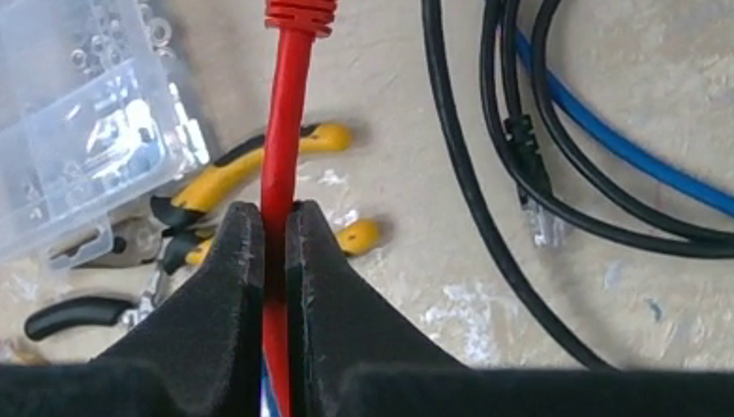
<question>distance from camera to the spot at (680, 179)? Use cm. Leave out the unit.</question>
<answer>27.3</answer>
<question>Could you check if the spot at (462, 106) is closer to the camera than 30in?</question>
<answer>yep</answer>
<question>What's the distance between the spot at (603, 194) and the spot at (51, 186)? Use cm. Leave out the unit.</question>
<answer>21.5</answer>
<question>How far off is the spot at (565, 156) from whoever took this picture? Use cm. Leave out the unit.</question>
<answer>29.0</answer>
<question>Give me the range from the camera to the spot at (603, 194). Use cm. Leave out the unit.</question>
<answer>28.7</answer>
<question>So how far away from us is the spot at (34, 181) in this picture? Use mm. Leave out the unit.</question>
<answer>333</answer>
